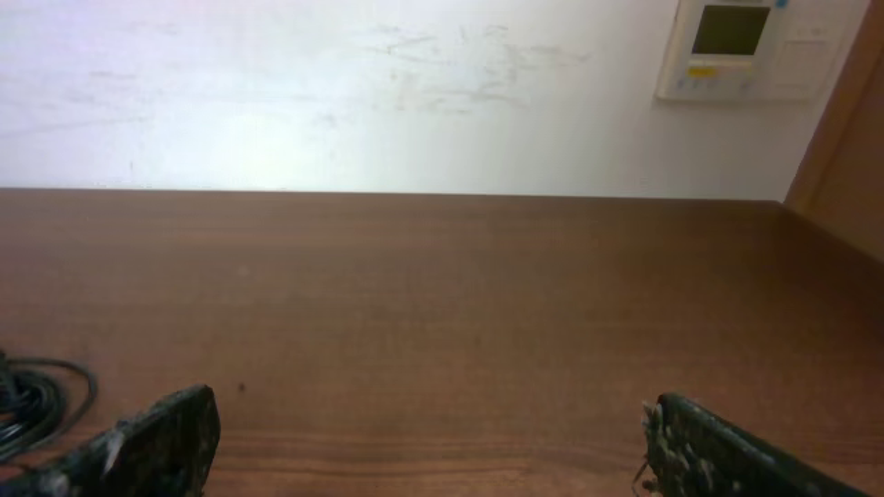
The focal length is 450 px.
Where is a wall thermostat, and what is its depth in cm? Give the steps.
Position in the image: (753, 47)
Endpoints: (667, 50), (836, 50)
Size in pixels = 836 - 667 = 169 px
Actual size ≈ 21.4 cm
Depth = focal length × actual size / size in pixels = 450 × 21.4 / 169 = 57.0 cm
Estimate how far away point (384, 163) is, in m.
0.60
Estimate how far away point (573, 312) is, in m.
0.40
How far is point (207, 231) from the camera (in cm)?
50.5
